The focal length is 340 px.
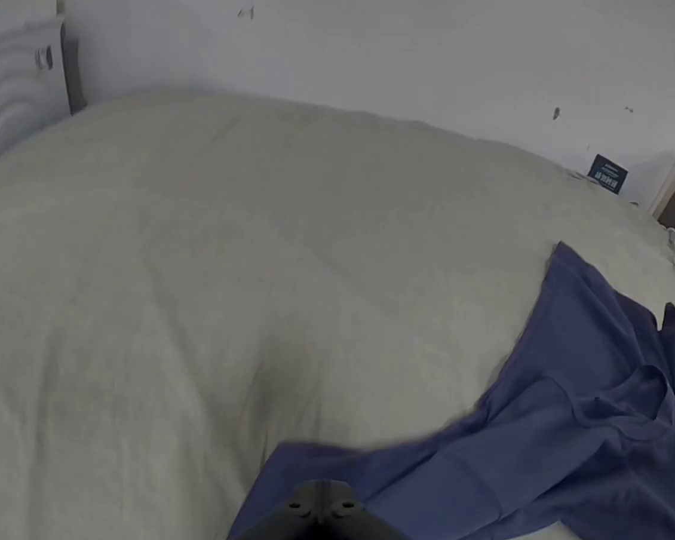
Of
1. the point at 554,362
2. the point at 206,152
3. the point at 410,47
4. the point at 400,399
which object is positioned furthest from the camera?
the point at 410,47

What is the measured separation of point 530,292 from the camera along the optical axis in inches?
14.80

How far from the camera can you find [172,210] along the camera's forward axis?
370 mm

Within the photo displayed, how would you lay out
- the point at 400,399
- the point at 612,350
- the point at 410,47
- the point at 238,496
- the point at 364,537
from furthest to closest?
the point at 410,47
the point at 612,350
the point at 400,399
the point at 238,496
the point at 364,537

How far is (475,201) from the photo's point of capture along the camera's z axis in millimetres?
540

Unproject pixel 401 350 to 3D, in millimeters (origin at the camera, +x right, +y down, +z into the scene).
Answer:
(55, 66, 276)

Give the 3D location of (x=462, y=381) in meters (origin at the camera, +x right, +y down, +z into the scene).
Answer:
(0.106, 0.090, 0.262)

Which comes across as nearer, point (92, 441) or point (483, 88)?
point (92, 441)

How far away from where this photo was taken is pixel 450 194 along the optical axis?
1.765 ft

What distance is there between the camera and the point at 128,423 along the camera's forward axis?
0.185 meters

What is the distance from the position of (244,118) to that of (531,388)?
721 mm

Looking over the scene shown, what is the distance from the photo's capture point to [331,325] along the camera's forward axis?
282 millimetres

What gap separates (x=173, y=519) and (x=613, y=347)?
487 mm

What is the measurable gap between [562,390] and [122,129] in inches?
33.08

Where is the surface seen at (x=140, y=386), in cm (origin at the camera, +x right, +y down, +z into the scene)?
(-14.4, 7.9, 20.8)

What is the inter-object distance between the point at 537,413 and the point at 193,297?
0.310 metres

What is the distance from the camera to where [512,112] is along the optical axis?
93.5 centimetres

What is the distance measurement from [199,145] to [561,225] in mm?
671

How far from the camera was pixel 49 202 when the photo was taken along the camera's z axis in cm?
36.2

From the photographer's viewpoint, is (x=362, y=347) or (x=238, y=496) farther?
(x=362, y=347)

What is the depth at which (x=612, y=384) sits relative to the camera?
28.6 centimetres

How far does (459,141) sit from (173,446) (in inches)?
36.68

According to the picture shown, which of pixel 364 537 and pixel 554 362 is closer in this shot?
pixel 364 537
